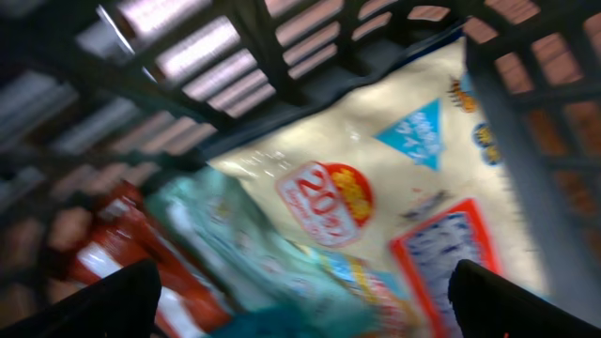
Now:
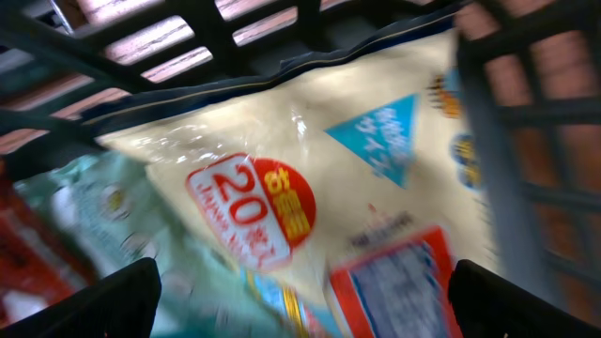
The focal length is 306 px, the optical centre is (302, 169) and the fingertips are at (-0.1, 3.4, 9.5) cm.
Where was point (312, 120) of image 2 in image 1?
[362, 130]
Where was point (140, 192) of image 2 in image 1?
[234, 200]
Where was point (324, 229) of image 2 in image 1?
[381, 211]
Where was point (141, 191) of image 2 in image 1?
[234, 199]
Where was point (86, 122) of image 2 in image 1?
[199, 153]
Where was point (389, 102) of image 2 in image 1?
[419, 107]
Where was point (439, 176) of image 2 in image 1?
[465, 159]
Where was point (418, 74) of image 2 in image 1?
[438, 82]
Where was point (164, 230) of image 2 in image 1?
[252, 227]
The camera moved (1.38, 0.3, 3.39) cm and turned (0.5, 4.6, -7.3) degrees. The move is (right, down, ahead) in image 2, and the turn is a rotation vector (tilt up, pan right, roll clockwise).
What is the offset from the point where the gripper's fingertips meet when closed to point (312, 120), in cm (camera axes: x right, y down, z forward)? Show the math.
Match in image 1: (362, 130)
Lens distortion: small
Without the rotation = (362, 130) rotated by (-0.5, -4.6, 7.3) degrees = (341, 139)
Parallax in x = 341 - 312 = 29 px
Pixels from centre = 341 - 302 = 39 px
Depth = (focal length * move right - pixels from centre * move ahead) / parallax = (306 * 1.38 - 39 * 3.39) / 29 = (422.28 - 132.21) / 29 = 290.07 / 29 = 10.0 cm
Right of the camera = (x - centre x) * depth / focal length = (312 - 302) * 10.0 / 306 = 0.3 cm
Down from the camera = (y - centre y) * depth / focal length = (120 - 169) * 10.0 / 306 = -1.6 cm
From the fingertips = (right, down, depth) - fingertips = (0.3, -1.6, 10.0) - (-0.1, 3.4, 9.5) = (0.4, -5.0, 0.5) cm
Would the fingertips close on that exact spot? no
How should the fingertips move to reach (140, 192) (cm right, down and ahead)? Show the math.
Match in image 1: (234, 200)
Lens distortion: small
Without the rotation = (234, 200) rotated by (-0.5, -4.6, 7.3) degrees = (204, 193)
Parallax in x = 204 - 140 = 64 px
Pixels from centre = 204 - 302 = -98 px
Depth = (focal length * move right - pixels from centre * move ahead) / parallax = (306 * 1.38 - (-98) * 3.39) / 64 = (422.28 - (-332.22)) / 64 = 754.5 / 64 = 11.8 cm
Right of the camera = (x - centre x) * depth / focal length = (140 - 302) * 11.8 / 306 = -6.2 cm
Down from the camera = (y - centre y) * depth / focal length = (192 - 169) * 11.8 / 306 = 0.9 cm
From the fingertips = (right, down, depth) - fingertips = (-6.2, 0.9, 11.8) - (-0.1, 3.4, 9.5) = (-6.1, -2.5, 2.3) cm
Would the fingertips close on that exact spot? no
